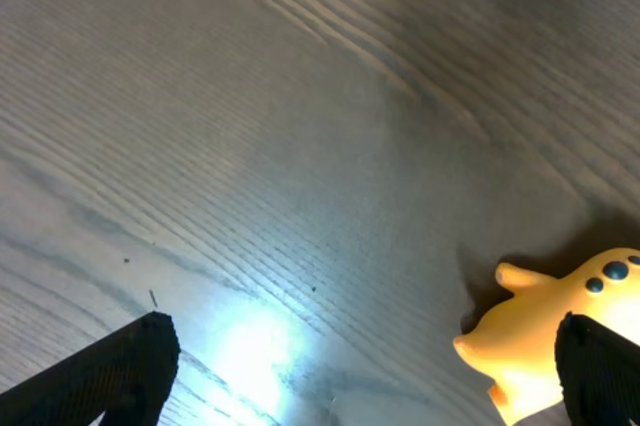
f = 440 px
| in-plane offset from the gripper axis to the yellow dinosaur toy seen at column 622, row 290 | 155 mm right; 99 mm down |
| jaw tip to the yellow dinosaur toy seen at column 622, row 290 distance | 227 mm |
